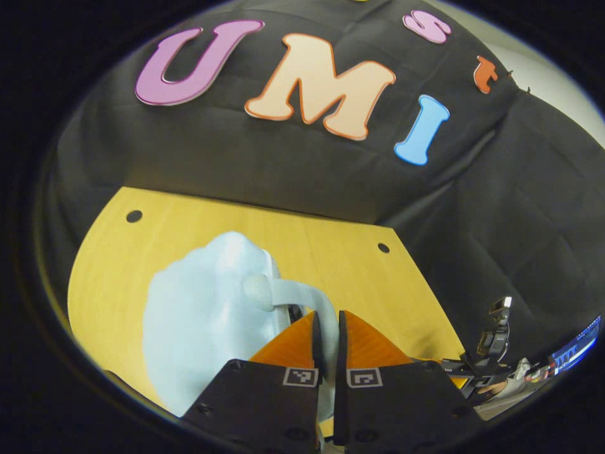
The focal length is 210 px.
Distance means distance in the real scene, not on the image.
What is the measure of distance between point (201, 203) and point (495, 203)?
122.3cm

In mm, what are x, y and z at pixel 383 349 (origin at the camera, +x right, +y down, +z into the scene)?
(38, 71, 79)

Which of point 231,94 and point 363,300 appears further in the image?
point 363,300

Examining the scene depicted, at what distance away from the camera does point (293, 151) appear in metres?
0.500

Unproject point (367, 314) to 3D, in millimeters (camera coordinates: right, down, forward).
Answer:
(158, 256, 451)

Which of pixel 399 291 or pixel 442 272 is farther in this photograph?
pixel 442 272

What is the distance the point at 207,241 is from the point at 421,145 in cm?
72.4

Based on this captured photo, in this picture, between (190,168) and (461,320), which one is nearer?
(190,168)

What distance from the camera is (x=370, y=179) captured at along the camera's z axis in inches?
23.89

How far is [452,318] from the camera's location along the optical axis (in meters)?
0.692

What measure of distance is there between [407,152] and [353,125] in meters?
0.223

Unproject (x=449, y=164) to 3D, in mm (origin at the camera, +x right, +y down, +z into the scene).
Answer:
(557, -288, 598)

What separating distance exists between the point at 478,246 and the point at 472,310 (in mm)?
360

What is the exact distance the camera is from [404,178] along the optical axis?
2.034ft

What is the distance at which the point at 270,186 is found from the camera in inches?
22.65

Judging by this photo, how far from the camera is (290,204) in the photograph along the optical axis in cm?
64.1

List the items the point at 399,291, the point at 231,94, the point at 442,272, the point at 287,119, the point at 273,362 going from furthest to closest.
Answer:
the point at 442,272 > the point at 399,291 > the point at 287,119 > the point at 231,94 > the point at 273,362

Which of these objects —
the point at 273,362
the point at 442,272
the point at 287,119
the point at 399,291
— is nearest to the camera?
the point at 273,362

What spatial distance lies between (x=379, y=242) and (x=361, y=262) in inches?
6.70

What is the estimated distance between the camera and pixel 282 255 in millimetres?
533

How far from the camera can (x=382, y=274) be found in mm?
588

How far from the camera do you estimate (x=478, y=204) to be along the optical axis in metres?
0.639

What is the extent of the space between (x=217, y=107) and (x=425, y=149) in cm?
64.1
